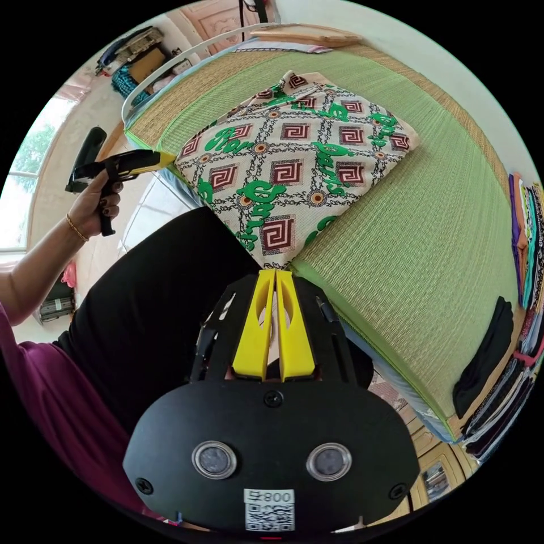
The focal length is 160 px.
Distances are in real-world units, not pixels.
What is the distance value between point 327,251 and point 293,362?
7.13 inches

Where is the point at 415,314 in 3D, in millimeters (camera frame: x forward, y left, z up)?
(193, -227, -61)

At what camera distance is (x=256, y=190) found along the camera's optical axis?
21.2 cm

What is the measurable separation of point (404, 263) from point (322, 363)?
237mm

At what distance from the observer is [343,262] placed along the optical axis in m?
0.213

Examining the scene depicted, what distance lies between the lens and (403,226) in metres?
0.196

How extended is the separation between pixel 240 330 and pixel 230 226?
188 millimetres

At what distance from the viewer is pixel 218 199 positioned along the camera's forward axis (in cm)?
22.2

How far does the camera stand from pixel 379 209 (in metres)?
0.203

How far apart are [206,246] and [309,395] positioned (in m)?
0.246

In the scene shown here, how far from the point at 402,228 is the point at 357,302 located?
14.1cm

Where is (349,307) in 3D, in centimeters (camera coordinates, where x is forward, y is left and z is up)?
(21.3, -10.8, -4.4)

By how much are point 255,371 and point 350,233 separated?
0.218m

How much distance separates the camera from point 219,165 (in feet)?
0.714

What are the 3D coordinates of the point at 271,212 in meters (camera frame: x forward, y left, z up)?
(0.210, 0.005, 0.090)

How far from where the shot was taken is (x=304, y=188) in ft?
0.688

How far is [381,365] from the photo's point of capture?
8.92 inches

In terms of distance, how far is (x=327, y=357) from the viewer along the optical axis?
0.208 feet
